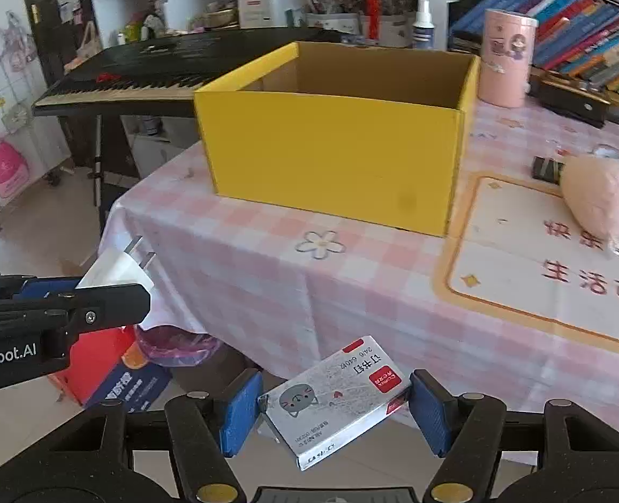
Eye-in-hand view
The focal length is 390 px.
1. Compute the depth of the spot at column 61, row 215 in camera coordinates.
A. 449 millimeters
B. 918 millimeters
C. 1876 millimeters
C
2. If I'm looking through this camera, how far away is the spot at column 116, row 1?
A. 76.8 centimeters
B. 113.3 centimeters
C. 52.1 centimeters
B
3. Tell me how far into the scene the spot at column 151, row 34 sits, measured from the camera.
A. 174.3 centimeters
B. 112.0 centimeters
B
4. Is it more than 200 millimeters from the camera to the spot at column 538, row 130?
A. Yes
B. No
A
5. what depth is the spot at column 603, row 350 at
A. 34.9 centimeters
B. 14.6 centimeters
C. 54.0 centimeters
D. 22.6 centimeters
D
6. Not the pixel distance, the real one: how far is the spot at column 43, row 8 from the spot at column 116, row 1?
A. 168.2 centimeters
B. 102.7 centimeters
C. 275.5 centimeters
B
